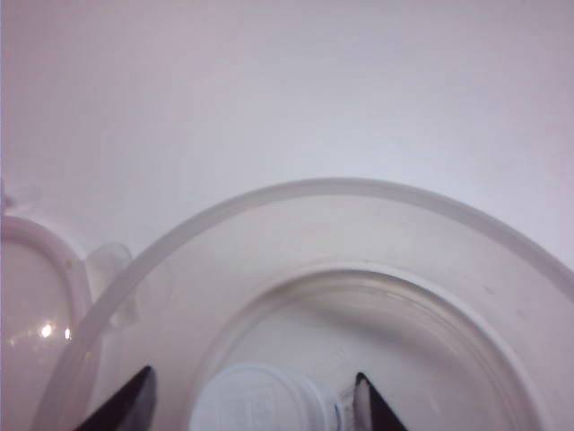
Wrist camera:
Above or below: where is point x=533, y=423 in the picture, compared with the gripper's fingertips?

Below.

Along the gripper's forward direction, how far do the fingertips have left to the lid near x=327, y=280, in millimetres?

Roughly 74 mm.

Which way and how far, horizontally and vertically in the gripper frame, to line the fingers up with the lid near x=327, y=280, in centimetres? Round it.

Right: 2 cm, then down: 4 cm.

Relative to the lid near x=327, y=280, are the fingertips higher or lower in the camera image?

Lower.

